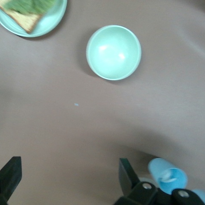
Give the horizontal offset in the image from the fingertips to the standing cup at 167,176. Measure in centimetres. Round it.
right 24 cm
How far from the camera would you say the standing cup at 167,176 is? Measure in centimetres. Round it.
44 cm
